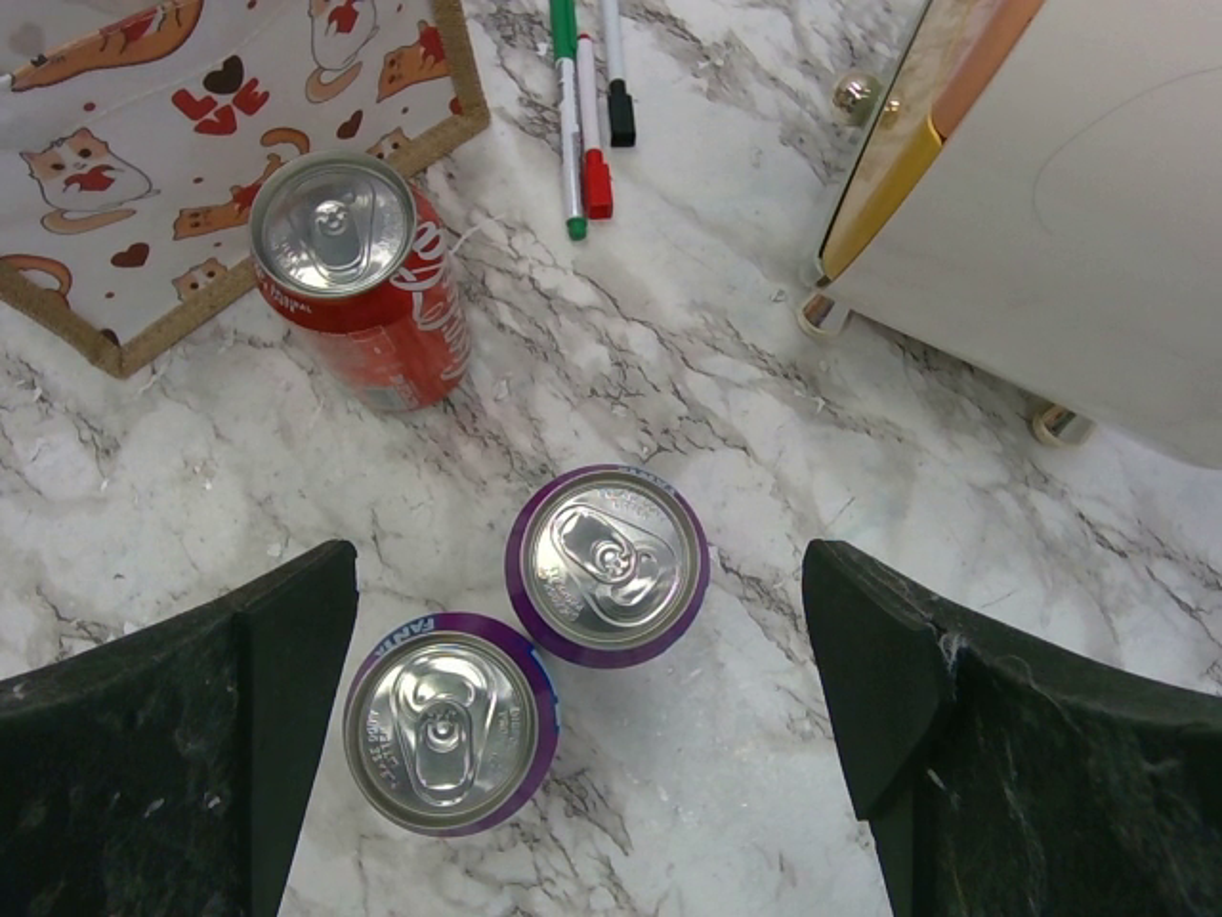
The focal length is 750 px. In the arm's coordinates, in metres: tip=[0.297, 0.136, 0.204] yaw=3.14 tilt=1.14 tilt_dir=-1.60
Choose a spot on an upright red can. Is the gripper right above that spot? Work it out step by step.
Upright red can: at (363, 266)
Going straight down, the gripper lands at: (571, 590)
Offset right in the image: about -0.068 m
Offset up in the image: about 0.103 m
Image right, in the arm's axes = (cos(yaw), sin(yaw)) = (cos(3.14), sin(3.14)) = (-1.000, 0.002)
Image up, in the arm's axes = (-sin(yaw), cos(yaw)) = (-0.002, -1.000)
Move = offset right * image right + offset up * image up = -0.068 * (-1.000, 0.002) + 0.103 * (-0.002, -1.000) = (0.068, -0.103) m
New position = tip + move = (0.297, 0.136) + (0.068, -0.103) = (0.365, 0.033) m
Distance to move = sqrt(0.068^2 + (-0.103)^2) = 0.123 m
Lined up (within 0.02 m)? 0.123 >= 0.02, so no
